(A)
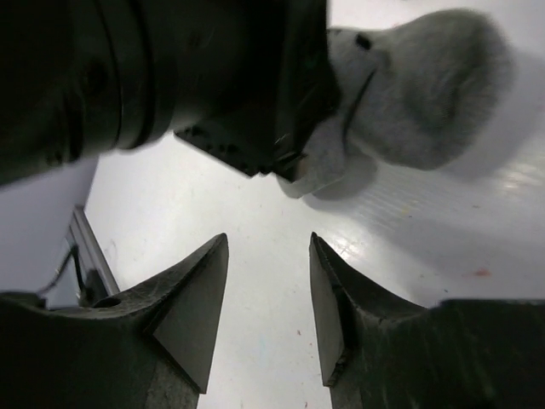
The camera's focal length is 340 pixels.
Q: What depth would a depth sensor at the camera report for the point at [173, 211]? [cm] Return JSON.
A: {"result_cm": 36.8}
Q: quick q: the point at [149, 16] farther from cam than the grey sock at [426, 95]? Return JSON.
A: {"result": false}
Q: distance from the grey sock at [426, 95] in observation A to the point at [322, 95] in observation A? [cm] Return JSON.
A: {"result_cm": 5.1}
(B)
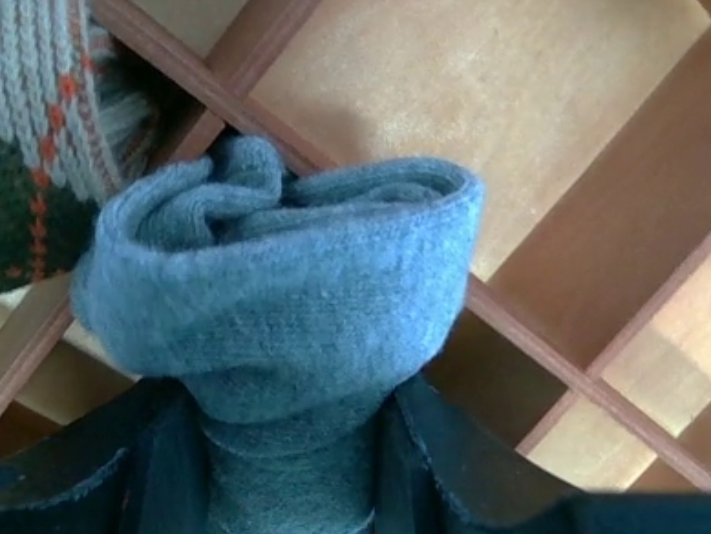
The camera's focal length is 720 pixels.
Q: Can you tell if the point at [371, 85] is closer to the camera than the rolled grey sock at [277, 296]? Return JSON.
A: {"result": false}
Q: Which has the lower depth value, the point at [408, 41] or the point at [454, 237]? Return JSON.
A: {"result": "point at [454, 237]"}
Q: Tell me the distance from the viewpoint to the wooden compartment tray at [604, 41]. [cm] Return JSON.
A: {"result_cm": 15.6}
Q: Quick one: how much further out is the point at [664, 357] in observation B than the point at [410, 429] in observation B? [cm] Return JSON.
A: {"result_cm": 9.6}
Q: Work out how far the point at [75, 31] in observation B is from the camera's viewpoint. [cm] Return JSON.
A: {"result_cm": 9.3}
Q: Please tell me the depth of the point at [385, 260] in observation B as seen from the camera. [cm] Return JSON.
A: {"result_cm": 9.5}
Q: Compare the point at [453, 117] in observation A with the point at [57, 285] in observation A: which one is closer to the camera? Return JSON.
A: {"result": "point at [453, 117] in observation A"}
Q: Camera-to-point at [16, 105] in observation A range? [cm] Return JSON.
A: {"result_cm": 5.7}
